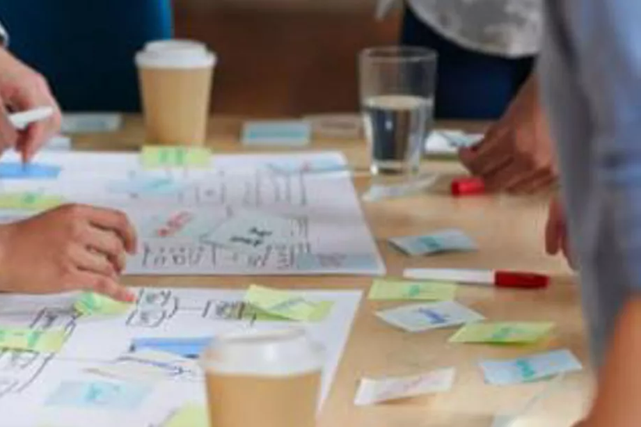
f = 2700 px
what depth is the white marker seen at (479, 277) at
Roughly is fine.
It's about 250 cm away.
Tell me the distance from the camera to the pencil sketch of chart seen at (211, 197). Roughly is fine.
Approximately 282 cm.
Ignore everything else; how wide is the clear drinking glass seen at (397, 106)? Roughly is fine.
Maybe 8 cm.
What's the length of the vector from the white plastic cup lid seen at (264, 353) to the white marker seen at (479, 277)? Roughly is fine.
That's roughly 63 cm.
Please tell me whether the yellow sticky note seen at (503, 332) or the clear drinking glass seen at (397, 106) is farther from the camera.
That's the clear drinking glass.
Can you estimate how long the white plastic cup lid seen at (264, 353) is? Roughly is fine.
Probably 9 cm.
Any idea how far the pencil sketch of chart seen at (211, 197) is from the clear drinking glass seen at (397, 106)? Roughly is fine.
Somewhere around 27 cm.
